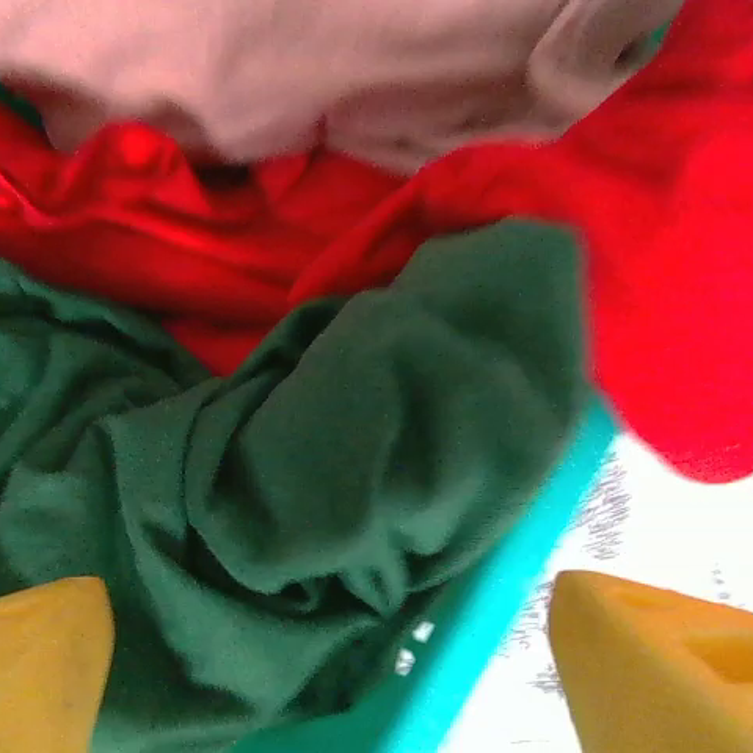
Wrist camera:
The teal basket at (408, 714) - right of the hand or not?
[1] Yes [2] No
1
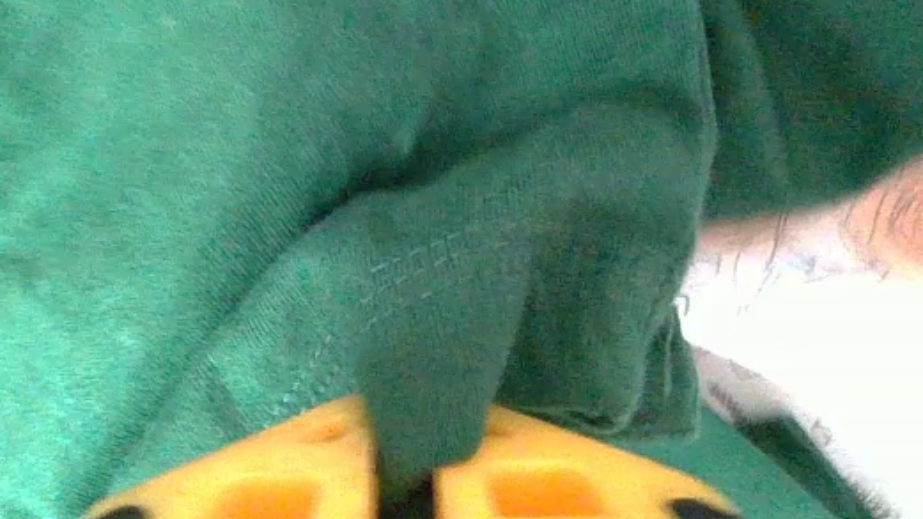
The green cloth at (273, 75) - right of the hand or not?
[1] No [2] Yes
1
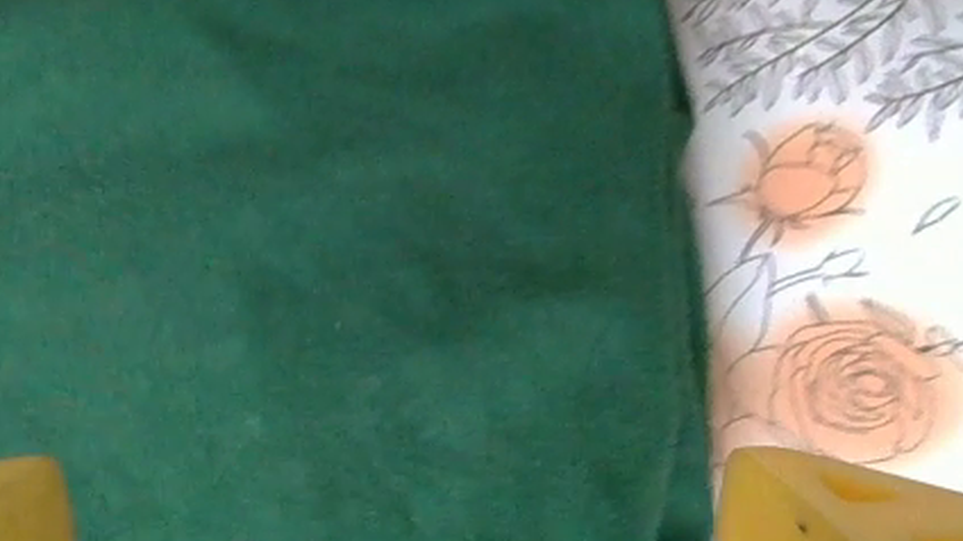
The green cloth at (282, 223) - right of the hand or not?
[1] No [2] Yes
1
